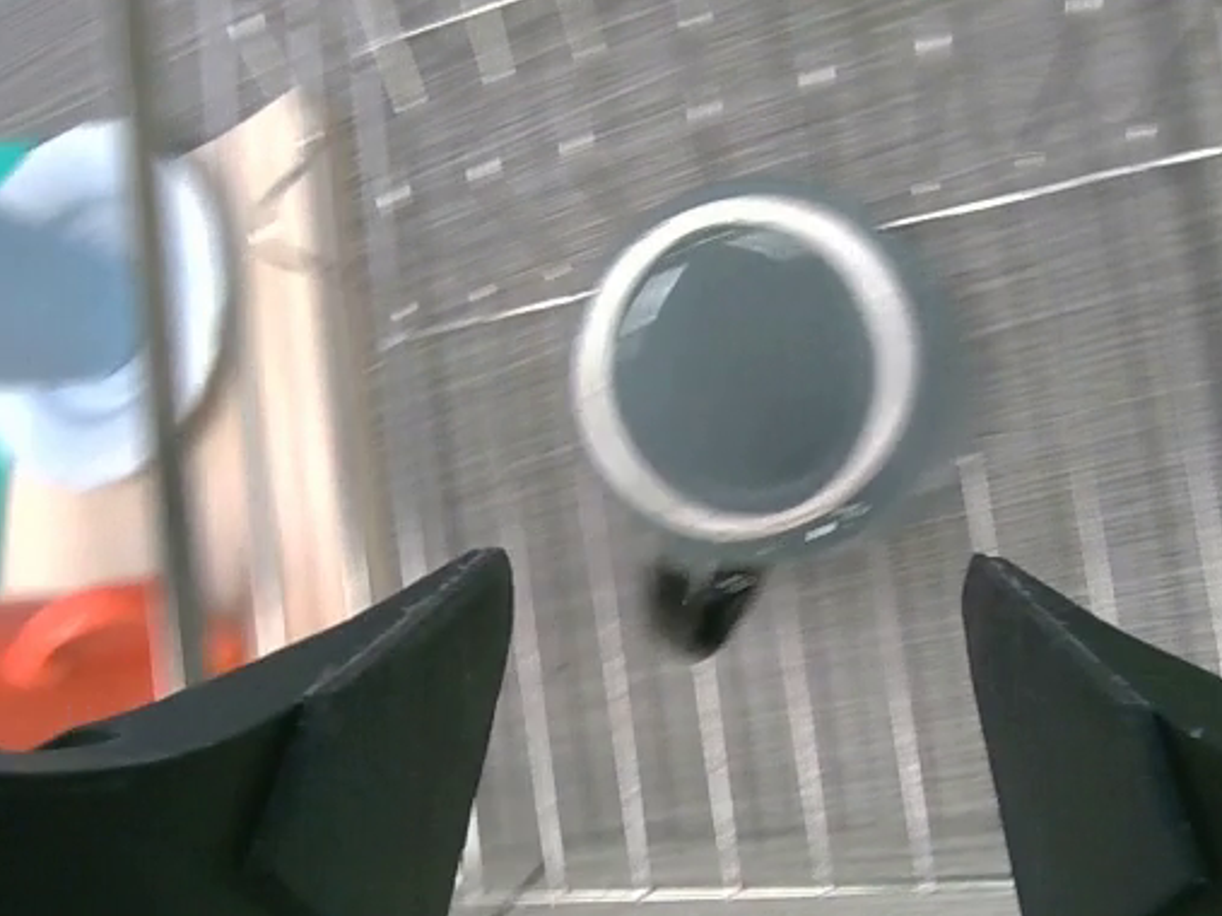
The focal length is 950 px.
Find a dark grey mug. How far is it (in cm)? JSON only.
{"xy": [765, 367], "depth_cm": 19.9}
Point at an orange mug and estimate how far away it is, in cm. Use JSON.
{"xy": [63, 664], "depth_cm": 28.9}
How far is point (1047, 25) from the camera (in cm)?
29.1
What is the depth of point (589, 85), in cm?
33.9
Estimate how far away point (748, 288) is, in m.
0.199
